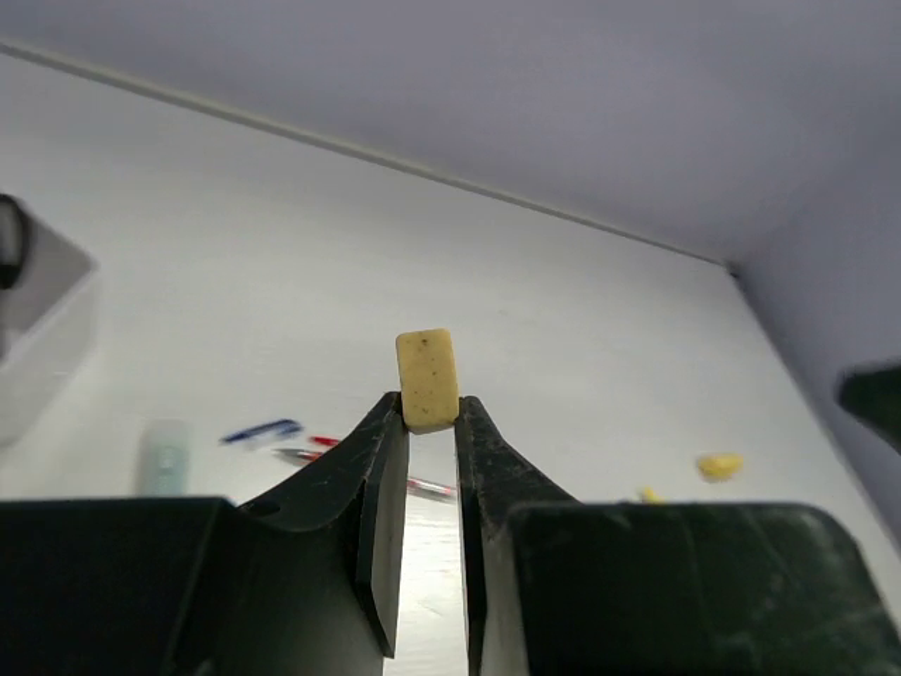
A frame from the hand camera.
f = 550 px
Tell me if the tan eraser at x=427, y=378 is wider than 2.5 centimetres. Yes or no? no
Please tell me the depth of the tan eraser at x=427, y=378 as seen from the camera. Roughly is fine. about 13 centimetres
